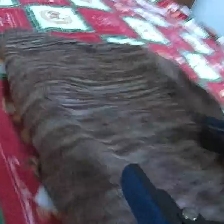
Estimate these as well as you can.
Distance to the spot at x=91, y=205 exceeds distance to the spot at x=142, y=214 by how much?
Options: 7.0 cm | 2.6 cm | 11.4 cm | 4.2 cm
Answer:
4.2 cm
what is the distance from camera to the spot at x=94, y=47 minus the distance to the brown striped garment at pixel x=100, y=109
Options: 6.1 cm | 24.6 cm | 9.7 cm | 15.5 cm
Answer:
6.1 cm
Depth of the spot at x=92, y=217 from the viewer?
Options: 20.4 cm | 13.1 cm
Answer:
13.1 cm
